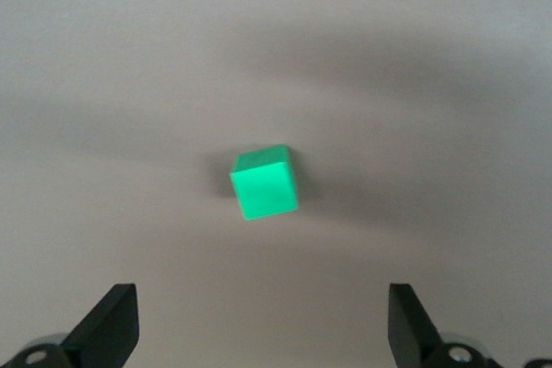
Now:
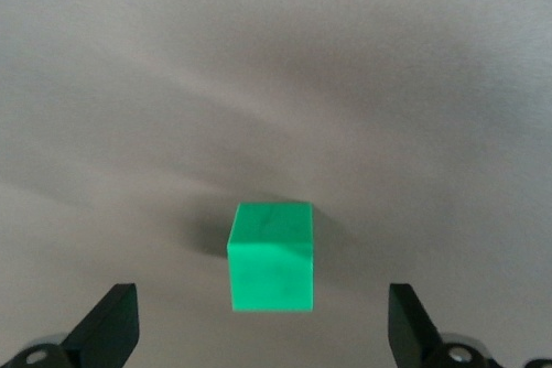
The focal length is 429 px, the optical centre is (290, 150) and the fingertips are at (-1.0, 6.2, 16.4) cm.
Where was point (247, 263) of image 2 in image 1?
[248, 183]
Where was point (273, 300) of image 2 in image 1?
[270, 207]
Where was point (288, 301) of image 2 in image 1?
[280, 205]
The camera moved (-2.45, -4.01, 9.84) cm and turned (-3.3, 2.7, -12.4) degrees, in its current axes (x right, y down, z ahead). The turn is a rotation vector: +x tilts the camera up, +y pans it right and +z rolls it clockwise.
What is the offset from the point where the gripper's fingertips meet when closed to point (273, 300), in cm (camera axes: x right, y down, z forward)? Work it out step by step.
Same point in image 1: (270, 207)
Lens distortion: small
Corrected for the turn = (270, 207) rotated by (3.3, -2.7, 12.4) degrees = (241, 175)
Shift in y = 175 - 300 = -125 px
Pixels from centre = 175 - 150 = 25 px
Depth = (focal length * move down - pixels from centre * move ahead) / shift = (429 * (-4.01) - 25 * 9.84) / (-125) = (-1720.29 - 246) / (-125) = -1966.29 / (-125) = 15.7 cm
Right of the camera = (x - centre x) * depth / focal length = (273 - 290) * 15.7 / 429 = -0.6 cm
Down from the camera = (y - centre y) * depth / focal length = (300 - 150) * 15.7 / 429 = 5.5 cm
Offset = (right, down, depth) - fingertips = (-0.6, 5.5, 15.7) - (-1.0, 6.2, 16.4) = (0.4, -0.7, -0.7) cm
Between the fingers? yes
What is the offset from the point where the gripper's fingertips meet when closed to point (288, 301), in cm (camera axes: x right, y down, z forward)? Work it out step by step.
Same point in image 1: (280, 205)
Lens distortion: small
Corrected for the turn = (280, 205) rotated by (3.3, -2.7, 12.4) degrees = (251, 175)
Shift in y = 175 - 301 = -126 px
Pixels from centre = 175 - 150 = 25 px
Depth = (focal length * move down - pixels from centre * move ahead) / shift = (429 * (-4.01) - 25 * 9.84) / (-126) = (-1720.29 - 246) / (-126) = -1966.29 / (-126) = 15.6 cm
Right of the camera = (x - centre x) * depth / focal length = (288 - 290) * 15.6 / 429 = -0.1 cm
Down from the camera = (y - centre y) * depth / focal length = (301 - 150) * 15.6 / 429 = 5.5 cm
Offset = (right, down, depth) - fingertips = (-0.1, 5.5, 15.6) - (-1.0, 6.2, 16.4) = (0.9, -0.7, -0.8) cm
Between the fingers? yes
